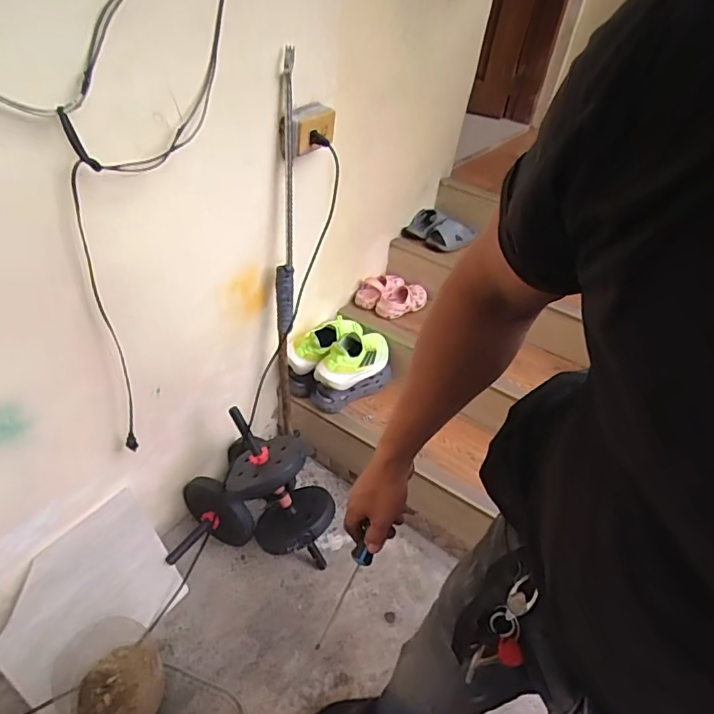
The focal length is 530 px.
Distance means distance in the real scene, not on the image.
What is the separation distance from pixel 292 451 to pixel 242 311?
35.5 centimetres

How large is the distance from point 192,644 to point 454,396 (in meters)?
1.018

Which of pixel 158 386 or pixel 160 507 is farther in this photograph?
pixel 160 507

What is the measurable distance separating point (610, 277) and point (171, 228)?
866 mm

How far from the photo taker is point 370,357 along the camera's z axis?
4.837 ft

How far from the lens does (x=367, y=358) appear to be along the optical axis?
146.1cm

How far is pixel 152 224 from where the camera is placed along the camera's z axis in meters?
0.915

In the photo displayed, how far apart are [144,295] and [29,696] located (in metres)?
0.808

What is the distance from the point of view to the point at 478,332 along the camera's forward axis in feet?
1.637

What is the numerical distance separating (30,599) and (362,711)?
27.81 inches

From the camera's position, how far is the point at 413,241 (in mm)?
1812

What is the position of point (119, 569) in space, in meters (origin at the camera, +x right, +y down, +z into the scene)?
(-0.528, 0.473, 1.160)

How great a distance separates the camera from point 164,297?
1.045 m

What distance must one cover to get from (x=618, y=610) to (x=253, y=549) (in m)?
1.167

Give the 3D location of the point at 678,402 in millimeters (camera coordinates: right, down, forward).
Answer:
(182, 26, 299)

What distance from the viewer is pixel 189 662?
117.7 cm

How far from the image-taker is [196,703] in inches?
44.39

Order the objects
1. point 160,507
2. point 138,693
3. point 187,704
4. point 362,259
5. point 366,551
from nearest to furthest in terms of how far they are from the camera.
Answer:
point 366,551
point 138,693
point 187,704
point 160,507
point 362,259

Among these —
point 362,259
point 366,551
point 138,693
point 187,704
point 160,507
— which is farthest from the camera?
point 362,259

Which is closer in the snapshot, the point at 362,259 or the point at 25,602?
the point at 25,602

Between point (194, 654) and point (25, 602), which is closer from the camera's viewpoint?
point (25, 602)

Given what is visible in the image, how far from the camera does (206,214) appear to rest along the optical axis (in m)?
1.018

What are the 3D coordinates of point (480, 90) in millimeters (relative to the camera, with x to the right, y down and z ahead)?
(574, -1240, 2457)
